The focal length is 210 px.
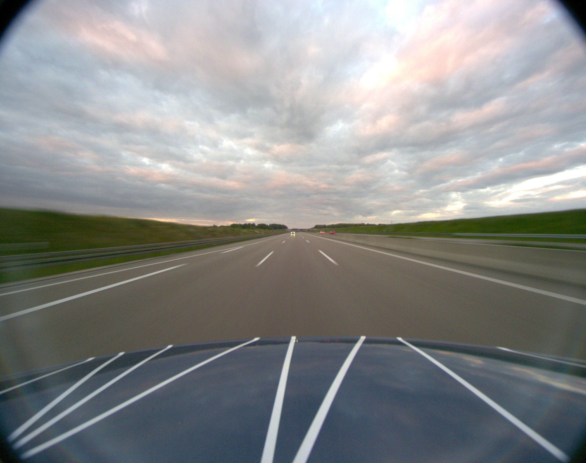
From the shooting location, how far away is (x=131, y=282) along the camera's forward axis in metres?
7.32

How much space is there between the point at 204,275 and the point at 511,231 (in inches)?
1515

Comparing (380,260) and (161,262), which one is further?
(161,262)

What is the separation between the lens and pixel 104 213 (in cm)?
1876

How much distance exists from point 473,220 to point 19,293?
51050 mm

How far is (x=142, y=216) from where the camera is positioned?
2269 cm

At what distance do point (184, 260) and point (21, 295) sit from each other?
6.82m

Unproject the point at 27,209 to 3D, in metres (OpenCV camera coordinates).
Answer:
(-16.74, -1.52, 12.94)

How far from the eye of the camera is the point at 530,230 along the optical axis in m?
25.6

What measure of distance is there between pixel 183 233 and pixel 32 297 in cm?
2140

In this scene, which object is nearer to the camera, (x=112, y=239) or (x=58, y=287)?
(x=58, y=287)

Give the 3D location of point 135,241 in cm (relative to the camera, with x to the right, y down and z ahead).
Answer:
(-1322, 62, 1717)

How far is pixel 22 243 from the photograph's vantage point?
33.9ft

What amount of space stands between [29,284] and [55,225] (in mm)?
8866

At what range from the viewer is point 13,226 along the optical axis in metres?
11.0

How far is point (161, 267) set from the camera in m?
10.4

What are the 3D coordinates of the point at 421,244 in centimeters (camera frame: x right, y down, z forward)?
(680, 55, 1103)

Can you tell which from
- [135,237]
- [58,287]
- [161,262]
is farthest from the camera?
[135,237]

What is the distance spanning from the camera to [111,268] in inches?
408

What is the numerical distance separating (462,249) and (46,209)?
78.9ft

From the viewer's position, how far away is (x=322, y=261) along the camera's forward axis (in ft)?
36.9

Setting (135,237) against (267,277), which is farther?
(135,237)

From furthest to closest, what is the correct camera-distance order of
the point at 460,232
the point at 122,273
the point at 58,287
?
the point at 460,232
the point at 122,273
the point at 58,287
